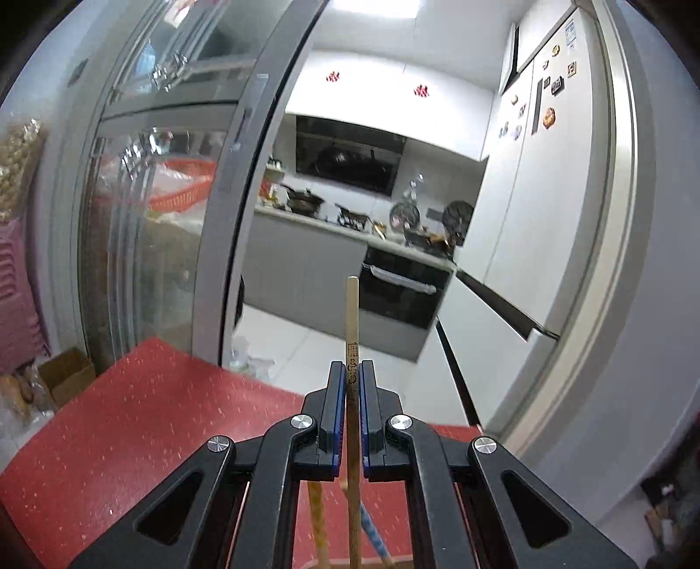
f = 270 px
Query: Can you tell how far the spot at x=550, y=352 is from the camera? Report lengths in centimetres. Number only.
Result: 43.1
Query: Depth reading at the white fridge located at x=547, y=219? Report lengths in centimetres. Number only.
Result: 50.7
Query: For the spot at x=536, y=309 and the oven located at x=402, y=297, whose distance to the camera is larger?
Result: oven located at x=402, y=297
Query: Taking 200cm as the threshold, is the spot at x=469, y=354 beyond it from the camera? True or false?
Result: False.
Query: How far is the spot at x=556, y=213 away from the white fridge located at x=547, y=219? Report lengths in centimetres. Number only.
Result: 4.5
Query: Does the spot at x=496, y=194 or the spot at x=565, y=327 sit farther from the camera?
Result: spot at x=496, y=194
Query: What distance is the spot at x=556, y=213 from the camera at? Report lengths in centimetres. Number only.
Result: 46.3
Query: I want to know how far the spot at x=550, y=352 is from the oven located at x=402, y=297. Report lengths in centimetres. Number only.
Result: 140.1
